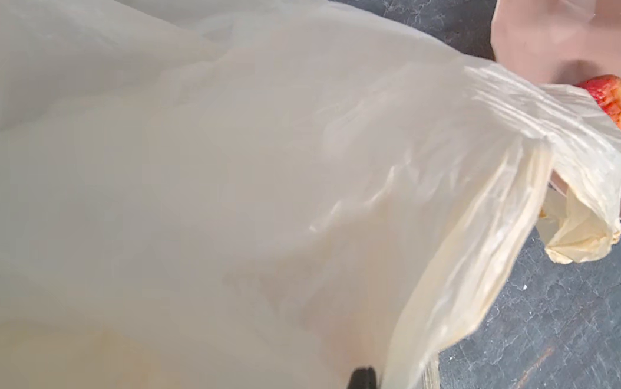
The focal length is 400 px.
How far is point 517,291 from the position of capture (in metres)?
0.33

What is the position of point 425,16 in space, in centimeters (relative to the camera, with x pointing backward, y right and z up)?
(-33.4, 10.3, 14.9)

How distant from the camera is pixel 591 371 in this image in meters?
0.34

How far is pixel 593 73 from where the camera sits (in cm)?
35.6

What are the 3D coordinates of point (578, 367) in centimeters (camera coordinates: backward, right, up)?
(-33.9, 24.7, -14.9)

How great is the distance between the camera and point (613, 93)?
1.056 ft

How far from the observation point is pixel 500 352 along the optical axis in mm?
319

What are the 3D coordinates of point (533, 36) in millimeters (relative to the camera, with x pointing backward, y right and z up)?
(-345, 215, 143)

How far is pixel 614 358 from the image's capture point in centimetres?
35.1

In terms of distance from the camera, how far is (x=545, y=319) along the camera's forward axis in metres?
0.34

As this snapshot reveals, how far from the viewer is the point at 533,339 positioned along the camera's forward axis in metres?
0.33

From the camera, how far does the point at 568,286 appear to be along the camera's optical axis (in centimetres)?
34.6
